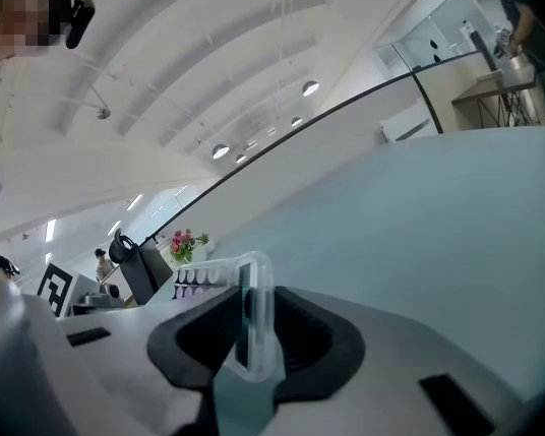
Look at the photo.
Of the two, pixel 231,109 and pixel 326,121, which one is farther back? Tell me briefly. Looks like pixel 231,109.
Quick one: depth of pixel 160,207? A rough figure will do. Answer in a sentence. I'd estimate 5.0 metres.
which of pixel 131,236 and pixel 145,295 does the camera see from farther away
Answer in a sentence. Pixel 131,236 is more distant.
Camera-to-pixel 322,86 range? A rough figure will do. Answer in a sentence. The camera is 4.3 metres from pixel 322,86.
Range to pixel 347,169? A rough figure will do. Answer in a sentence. It's about 0.6 metres away.
